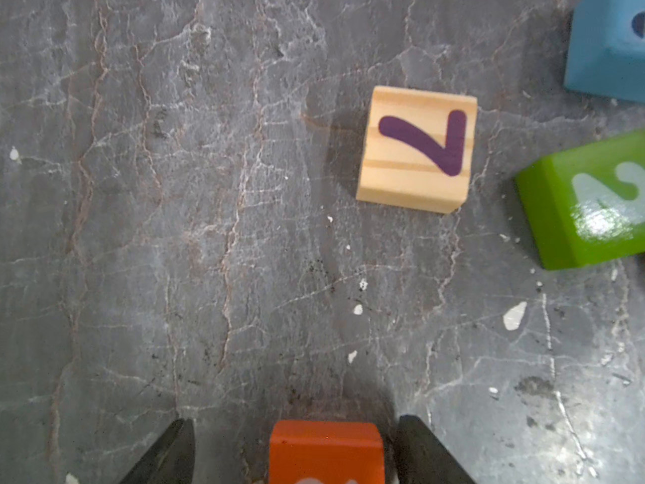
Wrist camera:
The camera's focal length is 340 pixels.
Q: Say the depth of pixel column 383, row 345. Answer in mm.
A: 104mm
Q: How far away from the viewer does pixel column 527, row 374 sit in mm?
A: 104mm
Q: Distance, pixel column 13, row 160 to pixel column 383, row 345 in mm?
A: 140mm
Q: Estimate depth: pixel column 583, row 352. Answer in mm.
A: 105mm
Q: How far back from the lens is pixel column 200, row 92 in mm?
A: 115mm
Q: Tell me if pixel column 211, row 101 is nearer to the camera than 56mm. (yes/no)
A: No
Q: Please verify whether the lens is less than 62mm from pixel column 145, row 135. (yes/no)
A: No
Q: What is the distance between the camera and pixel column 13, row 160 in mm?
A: 111mm
